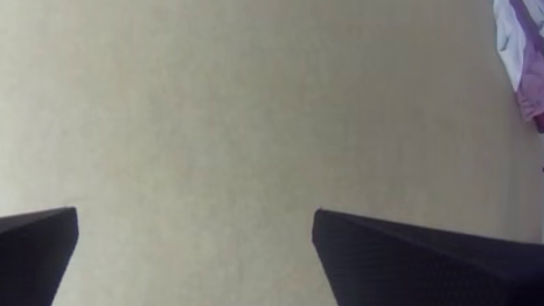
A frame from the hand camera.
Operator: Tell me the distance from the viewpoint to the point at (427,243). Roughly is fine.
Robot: 0.07m
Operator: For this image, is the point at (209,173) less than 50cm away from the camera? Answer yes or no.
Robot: yes
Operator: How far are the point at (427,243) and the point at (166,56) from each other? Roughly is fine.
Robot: 0.22m
